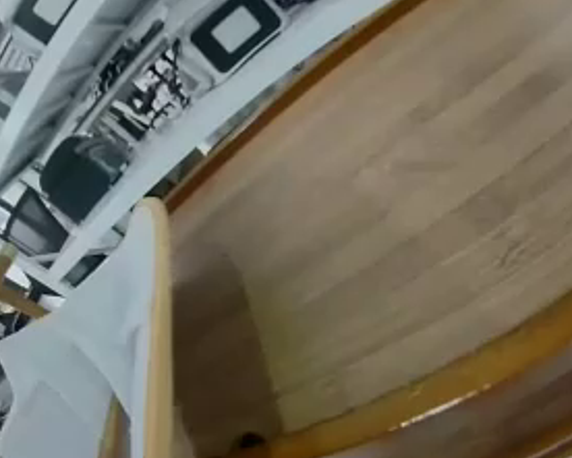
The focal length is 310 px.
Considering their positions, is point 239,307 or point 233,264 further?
point 233,264

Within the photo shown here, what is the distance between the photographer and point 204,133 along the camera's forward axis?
808mm

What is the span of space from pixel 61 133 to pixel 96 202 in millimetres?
453

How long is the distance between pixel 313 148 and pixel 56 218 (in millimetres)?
1412

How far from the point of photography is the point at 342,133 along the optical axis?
0.226m

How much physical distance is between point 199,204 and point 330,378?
0.712ft

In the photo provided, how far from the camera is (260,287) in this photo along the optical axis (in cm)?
17.6

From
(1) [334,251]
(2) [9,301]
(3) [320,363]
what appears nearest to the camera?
(3) [320,363]

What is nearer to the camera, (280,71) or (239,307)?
(239,307)

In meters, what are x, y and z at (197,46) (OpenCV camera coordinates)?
(-0.196, -0.500, 0.831)

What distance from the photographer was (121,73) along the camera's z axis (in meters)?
2.108

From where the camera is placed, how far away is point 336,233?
17.0cm

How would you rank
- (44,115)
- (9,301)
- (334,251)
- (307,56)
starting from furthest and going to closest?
(44,115), (307,56), (9,301), (334,251)

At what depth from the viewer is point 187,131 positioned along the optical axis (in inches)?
34.38

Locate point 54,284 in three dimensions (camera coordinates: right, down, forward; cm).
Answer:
(-82.1, 16.2, 92.3)

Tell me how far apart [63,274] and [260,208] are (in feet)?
3.389

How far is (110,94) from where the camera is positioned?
2.115m

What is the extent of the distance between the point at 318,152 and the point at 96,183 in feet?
3.554

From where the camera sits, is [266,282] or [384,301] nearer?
[384,301]

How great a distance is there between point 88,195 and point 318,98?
108.1cm

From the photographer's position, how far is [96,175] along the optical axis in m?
1.036

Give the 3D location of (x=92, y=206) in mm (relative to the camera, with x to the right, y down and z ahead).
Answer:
(-717, -127, 1078)

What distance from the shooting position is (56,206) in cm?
103.1
